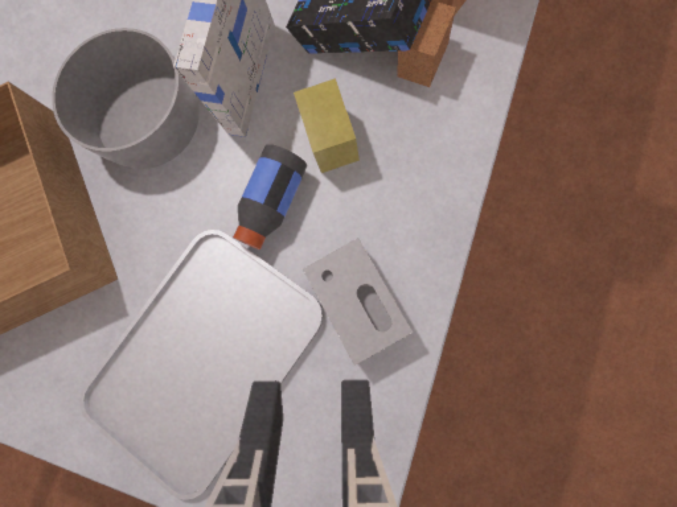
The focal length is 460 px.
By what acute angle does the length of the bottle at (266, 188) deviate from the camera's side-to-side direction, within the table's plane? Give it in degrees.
67
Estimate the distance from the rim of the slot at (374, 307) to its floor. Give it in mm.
16
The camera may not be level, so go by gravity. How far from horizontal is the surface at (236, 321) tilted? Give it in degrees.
0
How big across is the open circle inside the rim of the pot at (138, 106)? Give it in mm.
128
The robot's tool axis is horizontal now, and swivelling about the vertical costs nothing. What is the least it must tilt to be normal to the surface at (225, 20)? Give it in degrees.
0
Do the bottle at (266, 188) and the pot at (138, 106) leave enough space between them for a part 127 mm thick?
Nope.
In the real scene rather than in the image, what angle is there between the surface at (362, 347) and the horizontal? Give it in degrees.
0
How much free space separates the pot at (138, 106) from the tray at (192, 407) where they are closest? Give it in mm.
94
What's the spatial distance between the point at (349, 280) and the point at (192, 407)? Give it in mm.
205
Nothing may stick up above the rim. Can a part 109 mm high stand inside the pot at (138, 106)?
Nope.
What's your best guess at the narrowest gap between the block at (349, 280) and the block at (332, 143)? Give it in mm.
88
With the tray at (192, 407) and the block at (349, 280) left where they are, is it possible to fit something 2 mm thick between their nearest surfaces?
Yep.
